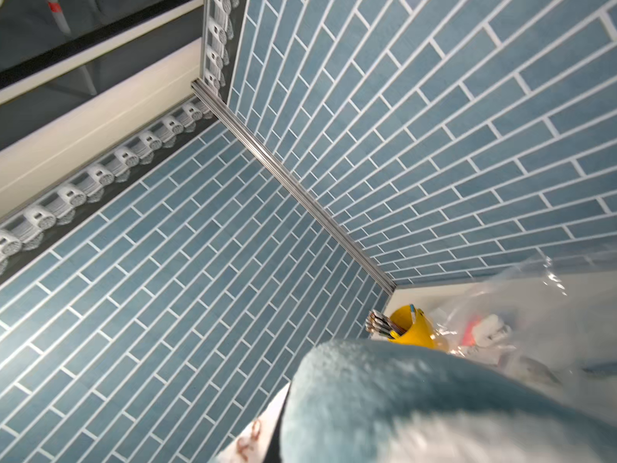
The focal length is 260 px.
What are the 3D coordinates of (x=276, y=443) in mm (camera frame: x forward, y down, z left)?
(67, 52, 8)

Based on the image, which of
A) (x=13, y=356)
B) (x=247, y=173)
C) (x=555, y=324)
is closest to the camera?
(x=555, y=324)

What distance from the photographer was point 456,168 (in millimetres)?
538

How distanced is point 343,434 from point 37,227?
0.818m

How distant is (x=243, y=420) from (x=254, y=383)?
0.288ft

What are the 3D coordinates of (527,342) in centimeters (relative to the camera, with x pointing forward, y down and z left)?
(48.3, 19.2, -40.9)

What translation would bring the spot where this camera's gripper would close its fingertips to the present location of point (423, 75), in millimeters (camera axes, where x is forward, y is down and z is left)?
(366, -305, -201)

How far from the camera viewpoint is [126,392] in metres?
0.601

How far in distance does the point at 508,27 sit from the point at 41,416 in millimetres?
1057

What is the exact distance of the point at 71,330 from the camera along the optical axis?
1.907ft

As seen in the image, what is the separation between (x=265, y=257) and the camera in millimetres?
813

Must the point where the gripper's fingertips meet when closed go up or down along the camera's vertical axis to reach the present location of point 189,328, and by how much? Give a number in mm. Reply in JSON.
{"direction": "down", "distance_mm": 188}

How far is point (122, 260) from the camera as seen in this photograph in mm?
648

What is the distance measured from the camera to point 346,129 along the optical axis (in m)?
0.627

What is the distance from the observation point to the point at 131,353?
620mm

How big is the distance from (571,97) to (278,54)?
0.527 meters

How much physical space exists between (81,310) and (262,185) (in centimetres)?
55.5

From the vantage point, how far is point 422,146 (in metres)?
0.548

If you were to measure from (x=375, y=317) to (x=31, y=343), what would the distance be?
75.2cm

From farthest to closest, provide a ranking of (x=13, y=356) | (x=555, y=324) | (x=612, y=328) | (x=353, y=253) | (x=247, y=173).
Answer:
(x=353, y=253) → (x=247, y=173) → (x=13, y=356) → (x=555, y=324) → (x=612, y=328)

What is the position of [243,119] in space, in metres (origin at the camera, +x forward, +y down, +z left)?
(0.817, -0.326, 0.202)

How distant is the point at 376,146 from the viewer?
612 millimetres

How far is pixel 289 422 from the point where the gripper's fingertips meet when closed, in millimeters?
23

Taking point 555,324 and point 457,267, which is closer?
point 555,324

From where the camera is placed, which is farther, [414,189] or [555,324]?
[414,189]

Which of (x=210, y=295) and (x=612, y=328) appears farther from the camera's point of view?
(x=210, y=295)

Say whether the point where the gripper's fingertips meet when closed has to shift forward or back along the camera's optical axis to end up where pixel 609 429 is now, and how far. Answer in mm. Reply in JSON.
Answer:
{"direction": "back", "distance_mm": 42}
